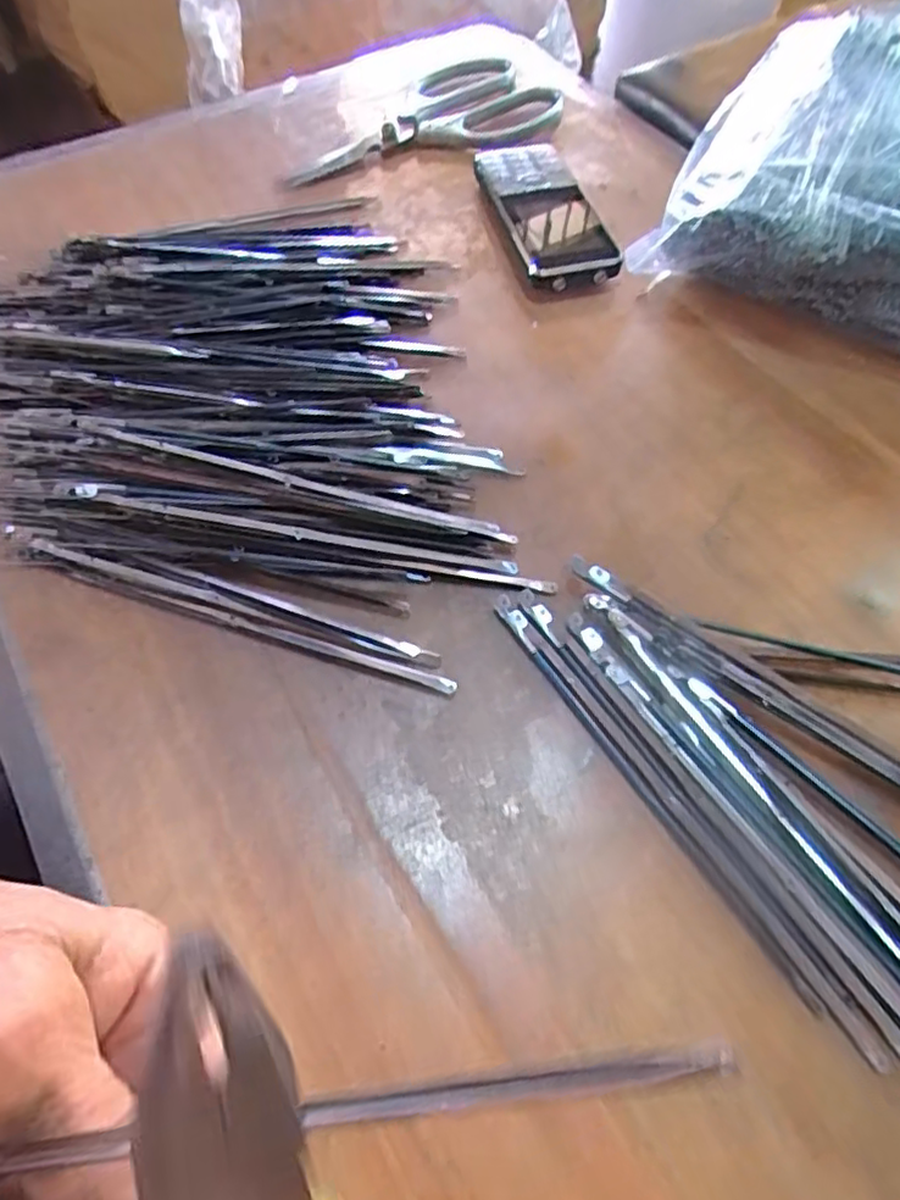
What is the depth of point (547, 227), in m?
0.41
